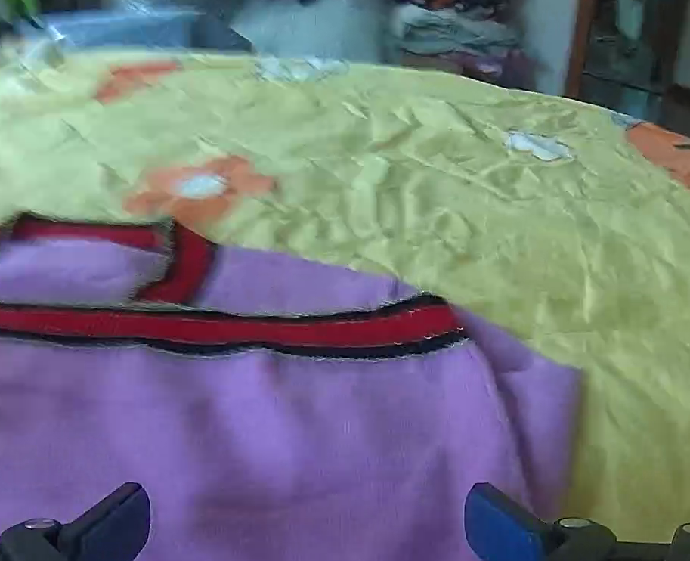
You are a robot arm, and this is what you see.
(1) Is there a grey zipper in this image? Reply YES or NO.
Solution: NO
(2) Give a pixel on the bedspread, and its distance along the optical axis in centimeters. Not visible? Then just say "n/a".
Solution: [543, 245], 30 centimeters
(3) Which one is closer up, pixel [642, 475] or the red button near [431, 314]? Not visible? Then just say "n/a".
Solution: n/a
